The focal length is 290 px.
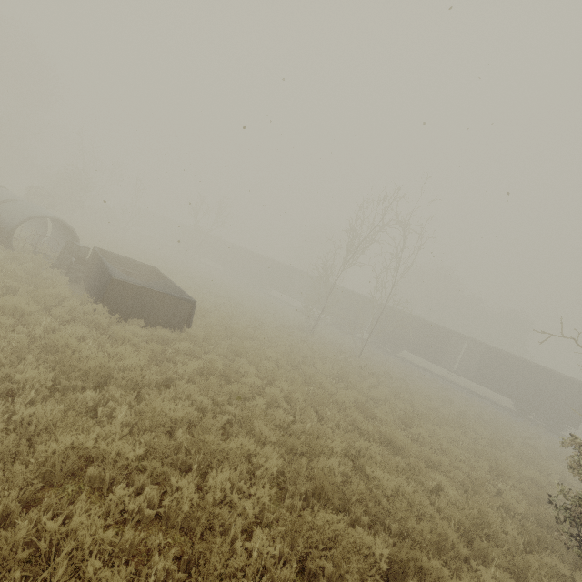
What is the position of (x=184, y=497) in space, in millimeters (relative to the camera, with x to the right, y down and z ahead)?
(-1391, 2694, 3789)

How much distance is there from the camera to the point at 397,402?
41.8 feet

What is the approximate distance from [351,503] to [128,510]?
3.67 meters

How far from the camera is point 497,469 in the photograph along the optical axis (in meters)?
9.84

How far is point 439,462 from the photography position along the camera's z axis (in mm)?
8883

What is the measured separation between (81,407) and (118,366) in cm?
153

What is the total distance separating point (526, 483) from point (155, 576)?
40.9 feet

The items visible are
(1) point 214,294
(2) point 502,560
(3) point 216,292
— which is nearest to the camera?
(2) point 502,560

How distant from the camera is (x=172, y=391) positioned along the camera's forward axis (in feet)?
20.7

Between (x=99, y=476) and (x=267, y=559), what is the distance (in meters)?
2.43

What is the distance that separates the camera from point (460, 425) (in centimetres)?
1352

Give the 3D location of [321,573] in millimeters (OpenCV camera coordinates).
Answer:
(394, 3654, 3766)

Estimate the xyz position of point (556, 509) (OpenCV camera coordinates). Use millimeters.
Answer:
(5713, 4697, 6250)

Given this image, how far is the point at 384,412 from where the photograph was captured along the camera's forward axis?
11.1 metres

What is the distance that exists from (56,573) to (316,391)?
8.39 meters

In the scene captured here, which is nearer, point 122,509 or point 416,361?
point 122,509

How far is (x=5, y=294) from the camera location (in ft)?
27.2

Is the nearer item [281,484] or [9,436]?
[9,436]

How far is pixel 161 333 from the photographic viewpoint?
9.00m

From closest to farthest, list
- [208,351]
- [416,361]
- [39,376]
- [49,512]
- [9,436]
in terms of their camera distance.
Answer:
[49,512] → [9,436] → [39,376] → [208,351] → [416,361]

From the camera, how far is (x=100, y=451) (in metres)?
3.88
